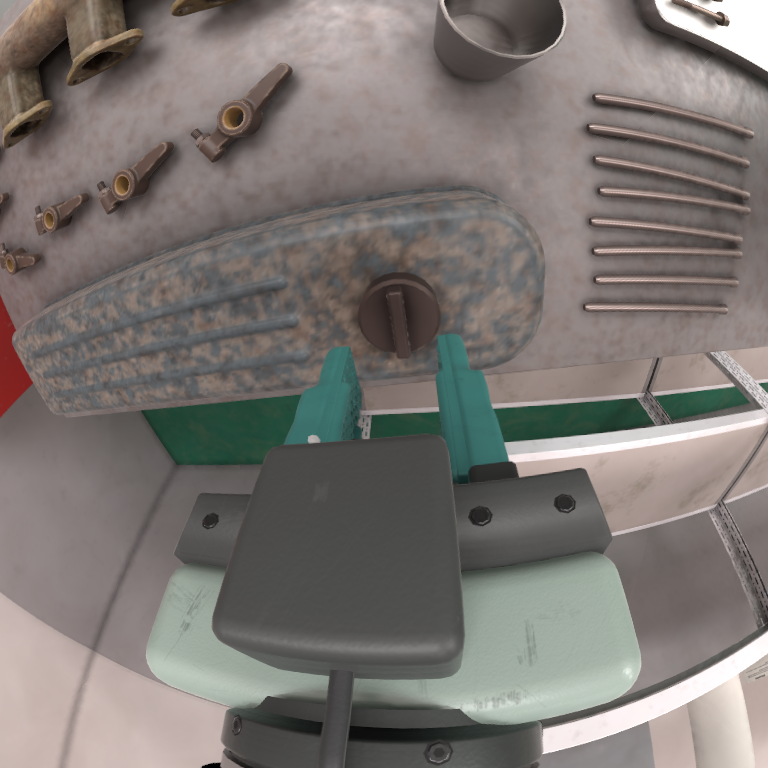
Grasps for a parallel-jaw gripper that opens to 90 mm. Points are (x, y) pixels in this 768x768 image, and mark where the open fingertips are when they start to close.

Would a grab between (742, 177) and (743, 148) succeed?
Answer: No

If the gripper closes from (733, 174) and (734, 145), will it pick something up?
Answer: No

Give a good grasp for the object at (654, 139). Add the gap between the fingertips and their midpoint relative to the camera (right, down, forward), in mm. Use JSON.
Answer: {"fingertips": [[677, 126], [677, 160]], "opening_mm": 31, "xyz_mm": [250, -205, 177]}

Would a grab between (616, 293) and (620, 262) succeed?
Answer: No

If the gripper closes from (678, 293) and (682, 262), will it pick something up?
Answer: Yes

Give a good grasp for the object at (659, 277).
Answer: [[671, 292], [676, 263]]

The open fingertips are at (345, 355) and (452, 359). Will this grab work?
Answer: No

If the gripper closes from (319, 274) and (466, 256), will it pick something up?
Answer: No

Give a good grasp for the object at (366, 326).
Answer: [[342, 307], [457, 310]]

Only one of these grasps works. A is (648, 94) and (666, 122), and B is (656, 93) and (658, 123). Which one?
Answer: B

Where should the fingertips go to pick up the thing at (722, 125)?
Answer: [[681, 97], [684, 130]]

